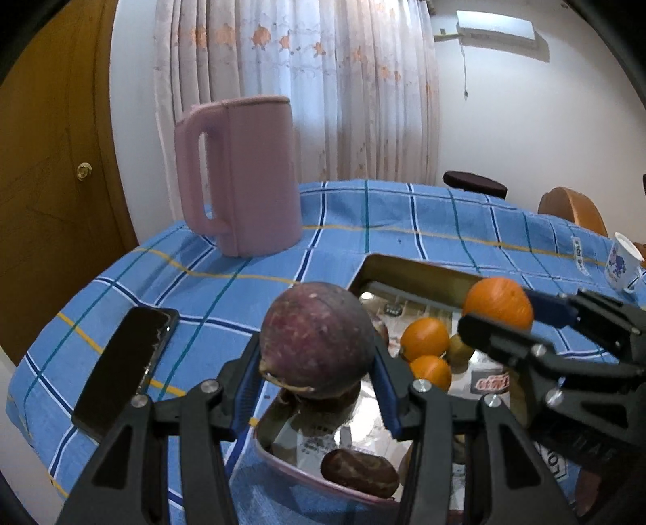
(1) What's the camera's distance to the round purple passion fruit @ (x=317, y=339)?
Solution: About 0.083 meters.
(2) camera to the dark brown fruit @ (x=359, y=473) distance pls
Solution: About 0.086 meters.
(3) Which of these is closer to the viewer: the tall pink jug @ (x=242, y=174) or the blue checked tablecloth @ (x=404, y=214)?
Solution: The tall pink jug.
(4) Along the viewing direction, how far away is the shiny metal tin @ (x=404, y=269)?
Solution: About 0.224 meters.
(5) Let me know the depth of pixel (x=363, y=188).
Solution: About 0.404 meters.
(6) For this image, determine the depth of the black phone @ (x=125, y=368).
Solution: About 0.164 meters.
